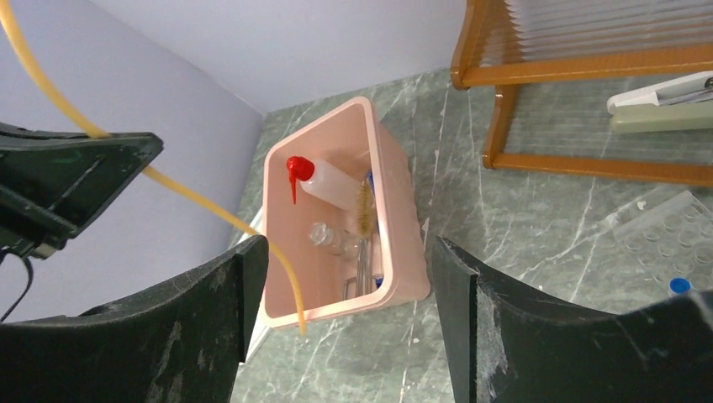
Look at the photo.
Of the spot at (x=351, y=30) and the spot at (x=227, y=264), the one with the larger depth is the spot at (x=351, y=30).
Comparing the spot at (x=200, y=63) and the spot at (x=235, y=346), the more distant object is the spot at (x=200, y=63).
The estimated distance from the spot at (x=335, y=273) to the spot at (x=47, y=292) is 48.3 cm.
Relative to the camera, the spot at (x=563, y=164) sits at a depth of 43.8 cm.
The z-distance from the camera to the spot at (x=335, y=273) is 61.3 cm.
The camera depth at the spot at (x=47, y=292) is 60.3 cm.
